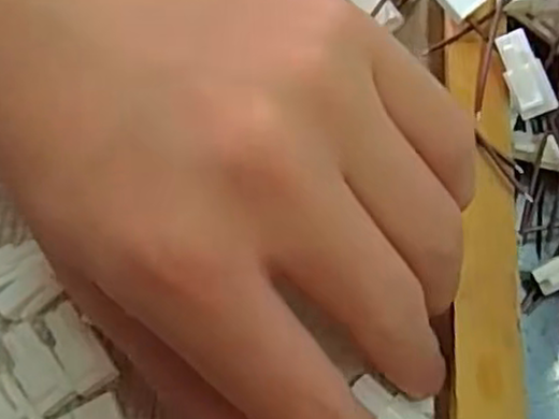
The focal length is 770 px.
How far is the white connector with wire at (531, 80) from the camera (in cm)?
22.3
